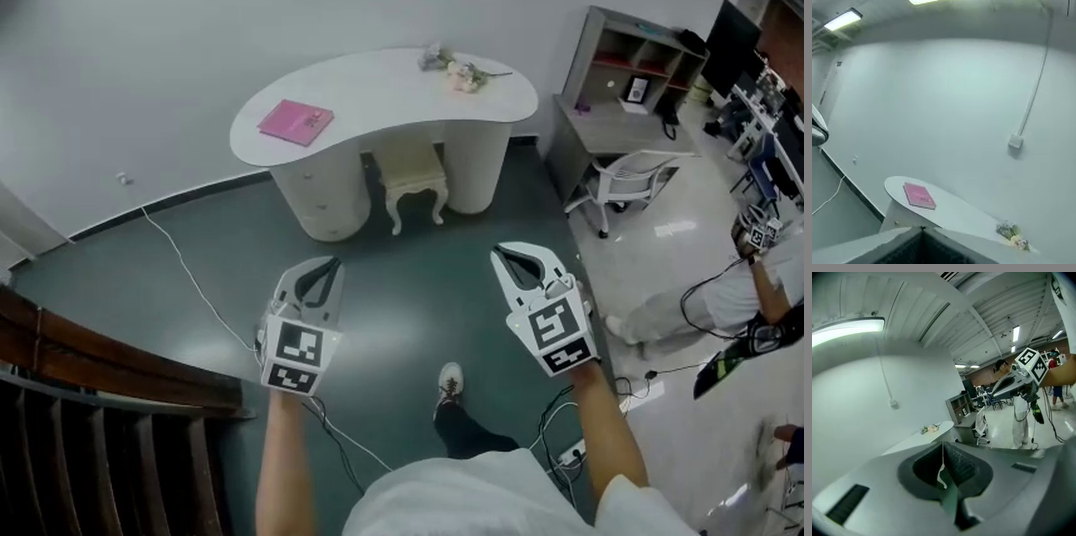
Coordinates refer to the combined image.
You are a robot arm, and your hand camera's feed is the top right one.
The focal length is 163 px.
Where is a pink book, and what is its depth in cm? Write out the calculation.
Pixel: (918, 197)
Endpoints: (904, 192), (933, 198)
Size in the image = √((933 − 904)² + (198 − 192)²) = 30 px
Actual size ≈ 18.0 cm
Depth = focal length × actual size ÷ size in the image = 163 × 18.0 ÷ 30 = 97.8 cm
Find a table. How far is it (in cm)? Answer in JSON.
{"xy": [946, 205], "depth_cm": 103.3}
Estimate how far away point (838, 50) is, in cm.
298.3
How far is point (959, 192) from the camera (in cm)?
128.4
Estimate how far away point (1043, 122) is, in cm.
102.4
